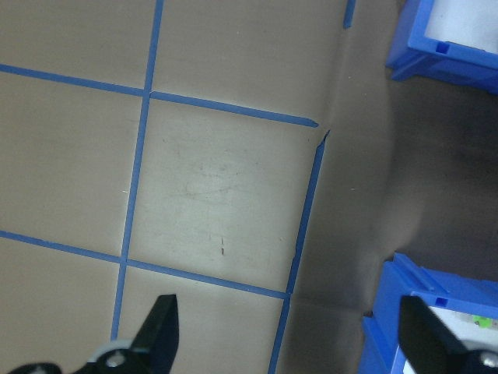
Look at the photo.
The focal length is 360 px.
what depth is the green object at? In this image, the depth of the green object is roughly 41.7 cm.
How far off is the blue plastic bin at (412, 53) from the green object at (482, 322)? The distance separating the green object at (482, 322) and the blue plastic bin at (412, 53) is roughly 31.6 cm.
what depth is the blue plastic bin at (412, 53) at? The distance between the camera and the blue plastic bin at (412, 53) comes out to 34.3 cm.
